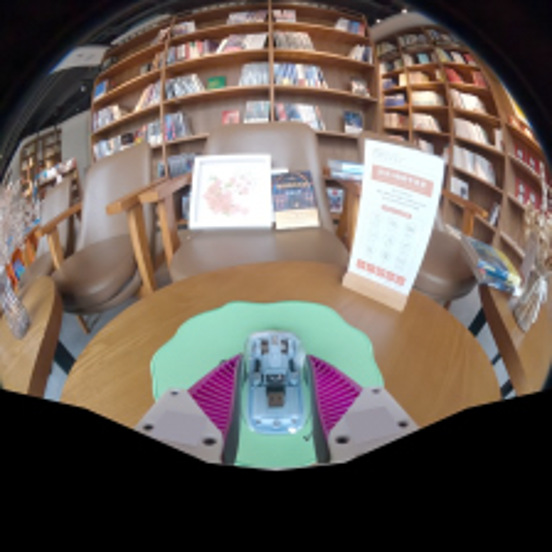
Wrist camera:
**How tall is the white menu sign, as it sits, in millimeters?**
210 millimetres

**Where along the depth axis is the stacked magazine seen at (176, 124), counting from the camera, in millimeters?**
1275 millimetres

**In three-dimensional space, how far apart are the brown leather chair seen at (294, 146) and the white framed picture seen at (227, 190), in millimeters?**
328 millimetres

